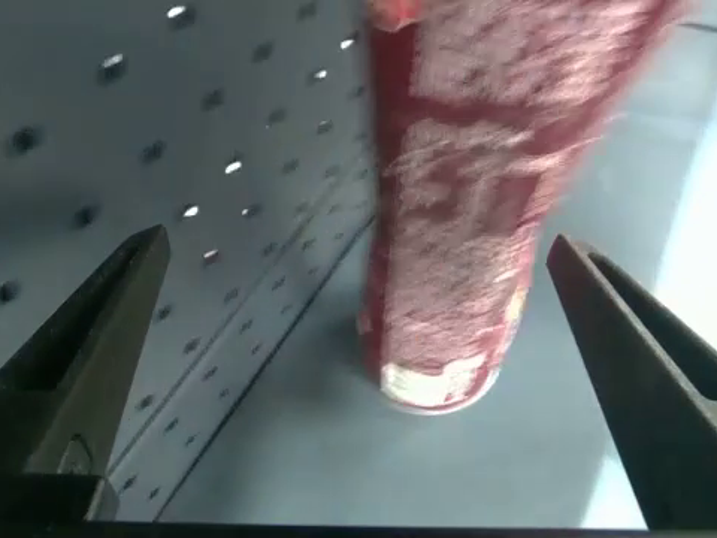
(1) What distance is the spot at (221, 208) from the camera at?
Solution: 6.1 in
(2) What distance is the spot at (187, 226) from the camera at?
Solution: 5.6 in
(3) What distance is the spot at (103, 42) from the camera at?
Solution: 3.7 in
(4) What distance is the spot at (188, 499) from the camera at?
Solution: 8.0 in
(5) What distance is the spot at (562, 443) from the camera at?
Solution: 8.8 in
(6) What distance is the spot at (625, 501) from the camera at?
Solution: 8.2 in
